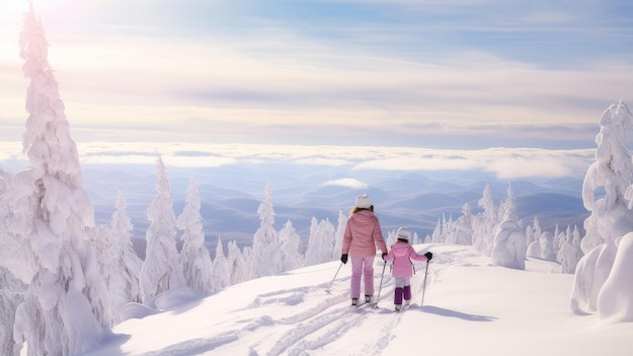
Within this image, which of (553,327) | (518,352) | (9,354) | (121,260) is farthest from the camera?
(121,260)

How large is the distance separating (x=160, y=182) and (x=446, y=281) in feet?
77.1

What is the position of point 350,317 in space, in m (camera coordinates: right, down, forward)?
(0.76, 3.10, 10.16)

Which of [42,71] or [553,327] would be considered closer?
[553,327]

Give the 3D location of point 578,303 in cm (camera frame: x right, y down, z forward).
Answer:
(541, 259, 944)

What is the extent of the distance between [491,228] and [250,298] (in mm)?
51762

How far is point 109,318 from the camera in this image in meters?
15.9

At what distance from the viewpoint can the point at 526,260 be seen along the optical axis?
37363 mm

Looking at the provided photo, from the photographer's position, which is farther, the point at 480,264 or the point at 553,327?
the point at 480,264

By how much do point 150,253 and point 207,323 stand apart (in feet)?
79.6

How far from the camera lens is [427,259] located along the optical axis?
11097mm

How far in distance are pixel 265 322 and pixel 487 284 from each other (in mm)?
8149

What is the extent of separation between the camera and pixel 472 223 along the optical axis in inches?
2858

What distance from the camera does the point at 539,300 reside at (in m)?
11.4

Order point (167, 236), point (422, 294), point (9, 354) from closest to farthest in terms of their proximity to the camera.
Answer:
point (422, 294), point (9, 354), point (167, 236)

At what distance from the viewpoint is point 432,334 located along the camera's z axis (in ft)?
28.0

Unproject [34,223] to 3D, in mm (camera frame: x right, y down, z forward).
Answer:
(-9341, 1512, 15185)

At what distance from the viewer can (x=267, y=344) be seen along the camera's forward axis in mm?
8124

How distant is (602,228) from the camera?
1456cm

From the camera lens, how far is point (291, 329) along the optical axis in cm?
895

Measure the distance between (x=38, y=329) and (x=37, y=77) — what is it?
8578mm

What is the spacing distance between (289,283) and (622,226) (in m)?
10.0

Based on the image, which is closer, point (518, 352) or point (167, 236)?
point (518, 352)
